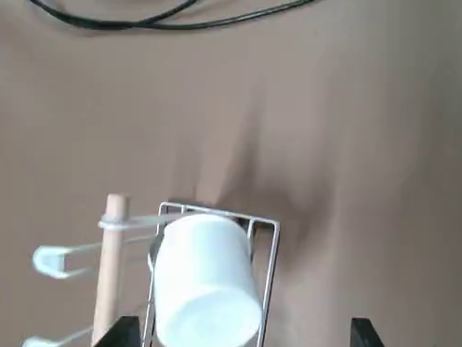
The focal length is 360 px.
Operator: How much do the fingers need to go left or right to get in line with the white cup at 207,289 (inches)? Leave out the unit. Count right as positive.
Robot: -1.0
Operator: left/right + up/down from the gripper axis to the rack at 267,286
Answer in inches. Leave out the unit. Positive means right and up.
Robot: 0.2, -2.2
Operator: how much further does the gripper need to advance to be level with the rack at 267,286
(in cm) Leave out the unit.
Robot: 20.2
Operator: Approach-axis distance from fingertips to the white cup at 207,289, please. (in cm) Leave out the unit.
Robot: 4.5
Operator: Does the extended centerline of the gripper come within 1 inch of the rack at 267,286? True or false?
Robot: false
